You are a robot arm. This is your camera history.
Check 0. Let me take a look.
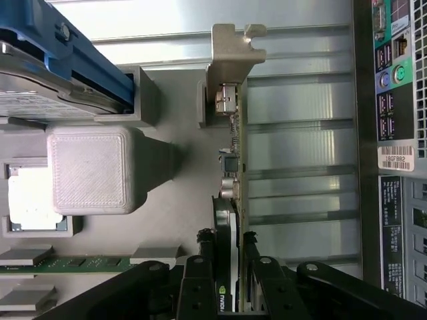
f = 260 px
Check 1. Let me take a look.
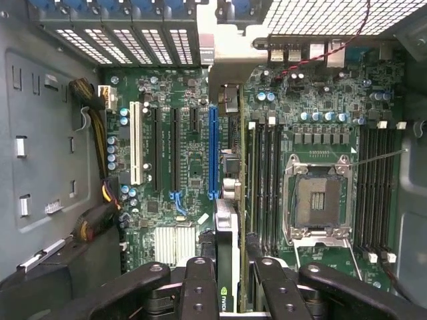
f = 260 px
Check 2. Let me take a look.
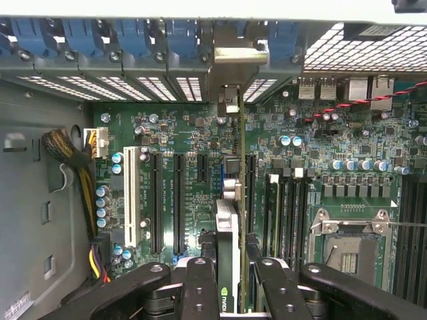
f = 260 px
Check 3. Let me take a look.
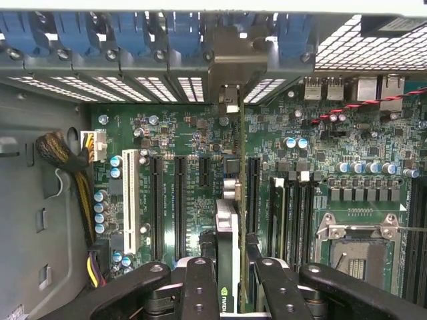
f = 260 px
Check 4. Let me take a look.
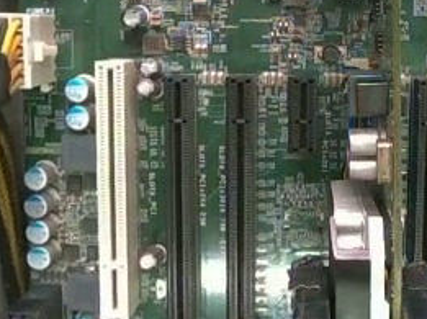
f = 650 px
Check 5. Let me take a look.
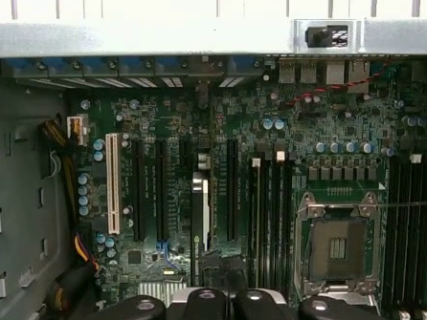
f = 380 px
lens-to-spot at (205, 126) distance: 32.5 centimeters
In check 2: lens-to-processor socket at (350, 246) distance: 23.8 centimeters
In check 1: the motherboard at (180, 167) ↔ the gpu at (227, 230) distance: 16.3 centimeters
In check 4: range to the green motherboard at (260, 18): 21.2 centimeters
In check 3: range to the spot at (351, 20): 10.8 centimeters
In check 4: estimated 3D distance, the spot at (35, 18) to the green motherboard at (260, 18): 7.0 centimeters
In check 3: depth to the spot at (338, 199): 22.2 centimeters
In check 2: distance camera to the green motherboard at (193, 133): 22.9 centimeters
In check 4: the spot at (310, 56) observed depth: 21.2 centimeters
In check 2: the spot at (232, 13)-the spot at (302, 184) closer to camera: the spot at (232, 13)
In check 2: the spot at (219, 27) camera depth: 11.0 centimeters
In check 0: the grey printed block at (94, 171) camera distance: 8.0 centimeters
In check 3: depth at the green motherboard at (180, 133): 22.0 centimeters
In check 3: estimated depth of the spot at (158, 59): 10.9 centimeters
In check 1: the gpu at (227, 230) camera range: 13.2 centimeters
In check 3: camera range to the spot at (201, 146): 22.1 centimeters
